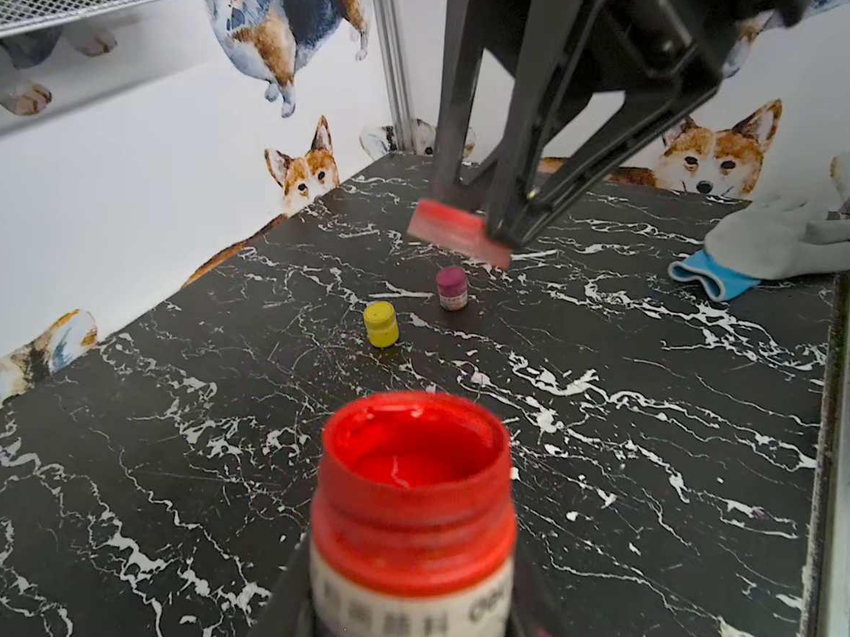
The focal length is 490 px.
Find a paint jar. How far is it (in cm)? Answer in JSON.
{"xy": [410, 504], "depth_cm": 6.3}
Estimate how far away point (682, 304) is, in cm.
50.4
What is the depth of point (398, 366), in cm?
49.3
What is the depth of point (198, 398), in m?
0.50
